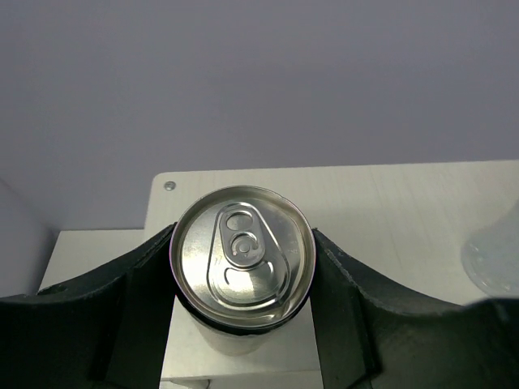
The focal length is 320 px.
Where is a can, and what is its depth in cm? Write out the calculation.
Pixel: (242, 249)
Endpoints: (201, 198), (285, 323)
Span in pixels = √((285 - 201)² + (323 - 198)²) = 151 px
True span ≈ 5.5 cm
Distance from the camera = focal length × true span / span in pixels = 320 × 5.5 / 151 = 11.7 cm
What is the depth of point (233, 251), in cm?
11.5
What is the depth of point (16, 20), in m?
0.34
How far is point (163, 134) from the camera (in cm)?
47.7
